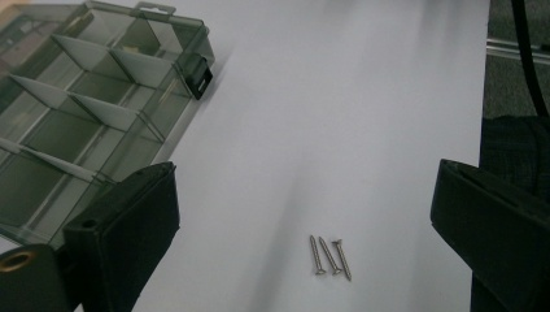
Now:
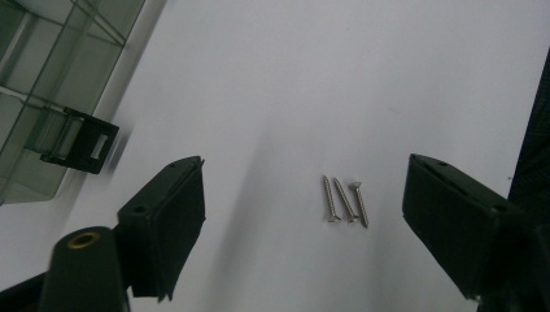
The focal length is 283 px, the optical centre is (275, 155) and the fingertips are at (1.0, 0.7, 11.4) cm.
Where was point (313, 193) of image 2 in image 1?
[301, 249]
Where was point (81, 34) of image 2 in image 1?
[135, 137]
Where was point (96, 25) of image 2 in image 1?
[148, 129]
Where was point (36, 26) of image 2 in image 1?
[106, 134]
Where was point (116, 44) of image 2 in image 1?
[158, 142]
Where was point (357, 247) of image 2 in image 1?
[342, 299]
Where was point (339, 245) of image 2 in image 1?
[326, 296]
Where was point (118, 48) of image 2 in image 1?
[159, 145]
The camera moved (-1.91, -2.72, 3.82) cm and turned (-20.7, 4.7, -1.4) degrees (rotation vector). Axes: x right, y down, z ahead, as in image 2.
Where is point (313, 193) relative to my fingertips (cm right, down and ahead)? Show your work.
Same point in image 1: (301, 249)
Lens distortion: small
Corrected for the turn = (301, 249) rotated by (20.7, -4.7, 1.4) degrees = (276, 144)
Disparity in y = 144 - 193 = -49 px
Pixels from centre = 144 - 155 = -11 px
Depth = (focal length * move down - pixels from centre * move ahead) / disparity = (283 * (-2.72) - (-11) * 3.82) / (-49) = (-769.76 - (-42.02)) / (-49) = -727.74 / (-49) = 14.9 cm
Right of the camera = (x - centre x) * depth / focal length = (313 - 275) * 14.9 / 283 = 2.0 cm
Down from the camera = (y - centre y) * depth / focal length = (193 - 155) * 14.9 / 283 = 2.0 cm
Offset = (right, down, depth) - fingertips = (2.0, 2.0, 14.9) - (1.0, 0.7, 11.4) = (1.0, 1.3, 3.5) cm
Would the fingertips close on that exact spot? no
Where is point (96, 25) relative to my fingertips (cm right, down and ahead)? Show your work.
Same point in image 1: (148, 129)
Lens distortion: small
Corrected for the turn = (148, 129) rotated by (20.7, -4.7, 1.4) degrees = (104, 9)
Disparity in y = 9 - 25 = -16 px
Pixels from centre = 9 - 155 = -146 px
Depth = (focal length * move down - pixels from centre * move ahead) / disparity = (283 * (-2.72) - (-146) * 3.82) / (-16) = (-769.76 - (-557.72)) / (-16) = -212.04 / (-16) = 13.3 cm
Right of the camera = (x - centre x) * depth / focal length = (96 - 275) * 13.3 / 283 = -8.4 cm
Down from the camera = (y - centre y) * depth / focal length = (25 - 155) * 13.3 / 283 = -6.1 cm
Offset = (right, down, depth) - fingertips = (-8.4, -6.1, 13.3) - (1.0, 0.7, 11.4) = (-9.4, -6.8, 1.9) cm
Would the fingertips close on that exact spot? no
